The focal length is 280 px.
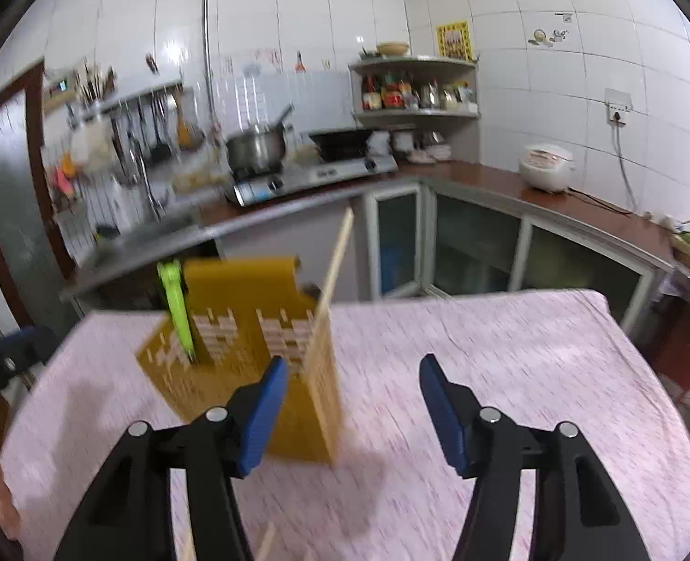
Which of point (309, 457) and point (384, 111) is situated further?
point (384, 111)

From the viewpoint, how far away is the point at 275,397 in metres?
0.100

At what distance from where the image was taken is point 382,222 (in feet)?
3.982

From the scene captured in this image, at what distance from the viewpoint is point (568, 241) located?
2.415 ft

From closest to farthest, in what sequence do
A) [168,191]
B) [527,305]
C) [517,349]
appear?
1. [517,349]
2. [527,305]
3. [168,191]

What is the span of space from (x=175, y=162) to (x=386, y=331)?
1290mm

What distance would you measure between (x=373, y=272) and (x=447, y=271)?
1.253ft

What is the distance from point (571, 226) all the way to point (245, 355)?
38.07 inches

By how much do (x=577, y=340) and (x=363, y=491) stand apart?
34.6 cm

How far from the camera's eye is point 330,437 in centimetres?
21.1

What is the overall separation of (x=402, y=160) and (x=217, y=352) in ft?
5.379

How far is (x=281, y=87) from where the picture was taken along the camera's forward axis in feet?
4.051

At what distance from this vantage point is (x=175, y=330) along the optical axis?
230mm

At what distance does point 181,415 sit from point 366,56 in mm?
1807

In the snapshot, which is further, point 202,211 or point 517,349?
point 202,211

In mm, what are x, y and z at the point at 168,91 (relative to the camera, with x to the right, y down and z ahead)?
(-818, -870, 897)

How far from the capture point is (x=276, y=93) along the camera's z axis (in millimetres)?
1238

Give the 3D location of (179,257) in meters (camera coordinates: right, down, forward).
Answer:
(-0.595, -0.083, 0.898)

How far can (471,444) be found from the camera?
0.065m

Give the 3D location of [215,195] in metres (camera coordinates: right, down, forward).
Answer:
(-0.659, -0.435, 1.296)

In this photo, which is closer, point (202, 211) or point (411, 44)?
point (202, 211)

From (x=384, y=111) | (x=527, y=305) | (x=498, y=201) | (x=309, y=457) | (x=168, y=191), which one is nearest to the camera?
(x=309, y=457)

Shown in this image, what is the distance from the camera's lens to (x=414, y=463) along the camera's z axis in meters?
0.216
